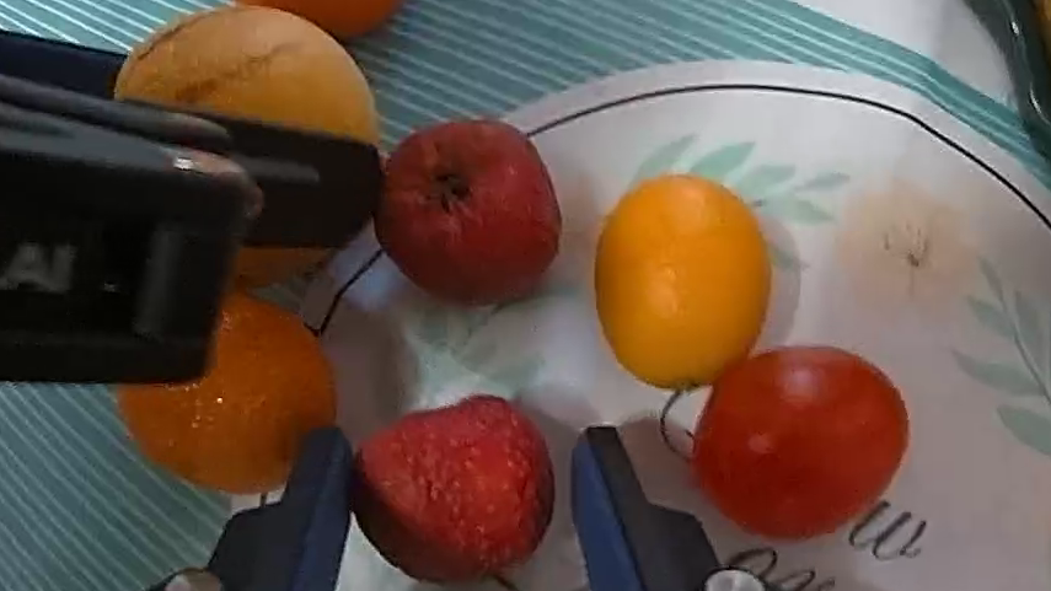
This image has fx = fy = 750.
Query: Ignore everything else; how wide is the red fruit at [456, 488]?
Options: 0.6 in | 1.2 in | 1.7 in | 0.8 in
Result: 1.2 in
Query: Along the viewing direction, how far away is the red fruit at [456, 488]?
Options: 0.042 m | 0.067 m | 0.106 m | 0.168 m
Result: 0.106 m
